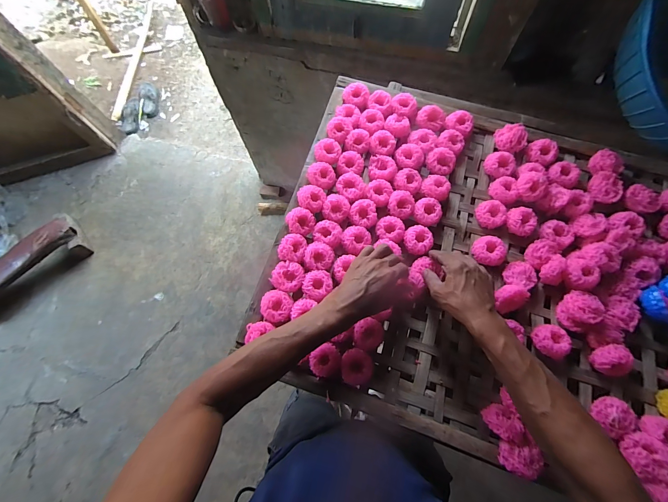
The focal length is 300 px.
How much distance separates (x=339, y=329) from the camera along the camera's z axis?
44.2 centimetres

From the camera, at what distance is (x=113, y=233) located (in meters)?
1.609

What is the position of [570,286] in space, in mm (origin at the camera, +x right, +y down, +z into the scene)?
(391, 58, 503)

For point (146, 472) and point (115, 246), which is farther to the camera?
point (115, 246)

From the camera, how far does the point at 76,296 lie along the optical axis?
149.8 centimetres

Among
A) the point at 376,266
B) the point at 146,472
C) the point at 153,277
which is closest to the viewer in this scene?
the point at 146,472

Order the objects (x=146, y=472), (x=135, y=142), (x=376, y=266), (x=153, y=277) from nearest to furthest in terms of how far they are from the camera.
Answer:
1. (x=146, y=472)
2. (x=376, y=266)
3. (x=153, y=277)
4. (x=135, y=142)

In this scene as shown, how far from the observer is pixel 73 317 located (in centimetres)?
146.9

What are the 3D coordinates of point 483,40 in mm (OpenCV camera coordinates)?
(365, -513, 743)

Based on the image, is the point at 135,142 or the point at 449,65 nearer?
the point at 449,65

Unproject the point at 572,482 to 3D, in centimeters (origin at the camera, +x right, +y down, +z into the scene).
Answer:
(25.7, 24.9, 32.8)

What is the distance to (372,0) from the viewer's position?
73.2 cm

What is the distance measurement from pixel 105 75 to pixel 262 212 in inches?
52.73

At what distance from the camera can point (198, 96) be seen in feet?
5.794

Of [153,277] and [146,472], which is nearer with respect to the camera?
[146,472]

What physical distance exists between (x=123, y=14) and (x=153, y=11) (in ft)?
0.684

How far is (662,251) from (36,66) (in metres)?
1.977

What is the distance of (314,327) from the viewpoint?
0.423m

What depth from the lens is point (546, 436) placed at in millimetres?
342

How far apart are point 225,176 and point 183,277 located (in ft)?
1.865

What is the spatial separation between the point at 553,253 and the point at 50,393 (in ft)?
6.446

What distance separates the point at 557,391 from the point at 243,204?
1.460 m

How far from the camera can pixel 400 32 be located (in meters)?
0.775
